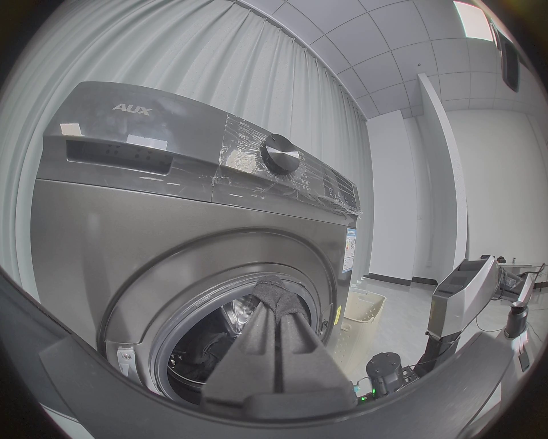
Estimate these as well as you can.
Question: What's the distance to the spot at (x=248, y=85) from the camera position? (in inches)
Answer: 31.3 inches.

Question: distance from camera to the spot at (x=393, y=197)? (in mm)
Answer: 2021 millimetres.

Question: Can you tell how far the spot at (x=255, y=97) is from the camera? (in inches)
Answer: 32.6 inches.

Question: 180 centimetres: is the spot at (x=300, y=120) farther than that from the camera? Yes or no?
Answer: No.

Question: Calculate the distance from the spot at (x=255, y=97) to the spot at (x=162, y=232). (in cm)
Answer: 108.6 centimetres.

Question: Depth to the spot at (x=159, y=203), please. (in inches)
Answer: 4.8 inches.

